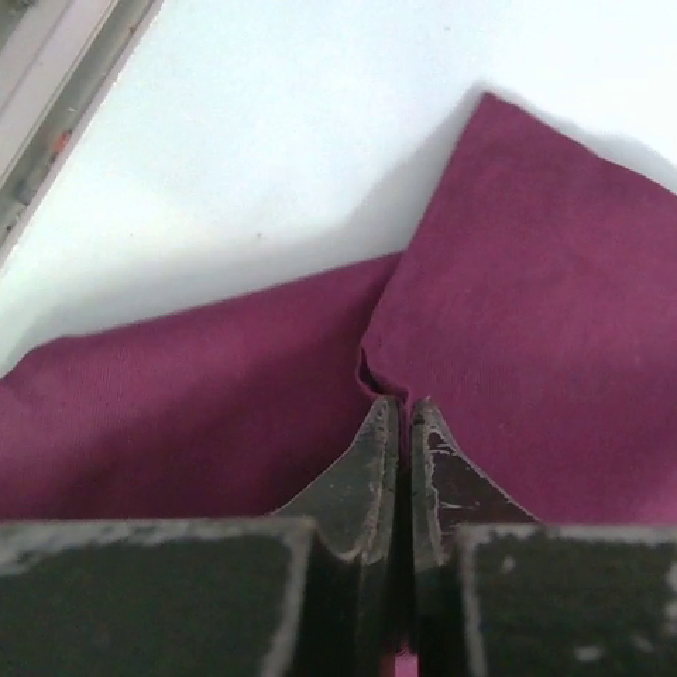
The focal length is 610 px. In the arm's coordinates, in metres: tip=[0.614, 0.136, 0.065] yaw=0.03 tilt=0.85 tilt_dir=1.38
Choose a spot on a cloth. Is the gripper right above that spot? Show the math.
Cloth: pixel (657, 395)
Going straight down, the gripper lands at: (384, 396)
Error right in the picture ≈ 0.088 m
Error up in the picture ≈ -0.003 m
Picture right, in the arm's axes = (cos(yaw), sin(yaw)) = (cos(0.03), sin(0.03)) = (1.000, 0.030)
Picture up, in the arm's axes = (-sin(yaw), cos(yaw)) = (-0.030, 1.000)
Move = error right · picture right + error up · picture up = 0.088 · (1.000, 0.030) + (-0.003) · (-0.030, 1.000) = (0.088, 0.000) m
New position = tip + move = (0.614, 0.136) + (0.088, 0.000) = (0.702, 0.136) m
Distance to move = √(0.088² + 0.000²) = 0.088 m
Lined up (within 0.02 m)? 0.088 ≥ 0.02, so no
